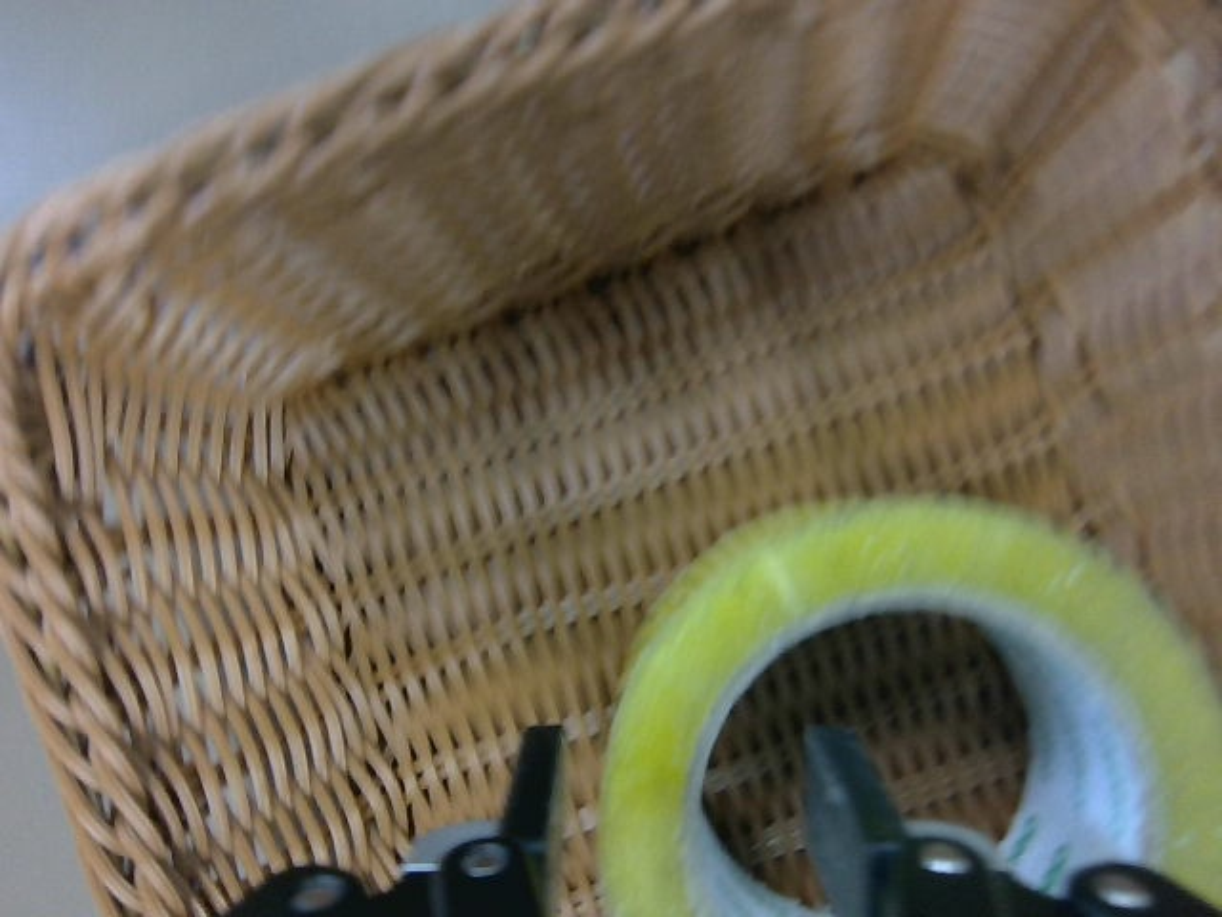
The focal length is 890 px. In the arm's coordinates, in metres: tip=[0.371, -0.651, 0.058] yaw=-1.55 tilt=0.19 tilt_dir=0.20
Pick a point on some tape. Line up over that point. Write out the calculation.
Tape: at (1114, 686)
Where the gripper would land: (683, 765)
Offset right in the picture ≈ 0.085 m
Offset up in the picture ≈ 0.012 m
Picture right, in the arm's axes = (cos(yaw), sin(yaw)) = (cos(-1.55), sin(-1.55)) = (0.021, -1.000)
Picture up, in the arm's axes = (-sin(yaw), cos(yaw)) = (1.000, 0.021)
Move = offset right · picture right + offset up · picture up = 0.085 · (0.021, -1.000) + 0.012 · (1.000, 0.021) = (0.014, -0.085) m
Goal = tip + move = (0.371, -0.651) + (0.014, -0.085) = (0.385, -0.736) m
Length of the move = √(0.014² + (-0.085)²) = 0.086 m
Lined up before moving (within 0.02 m)? 0.086 ≥ 0.02, so no
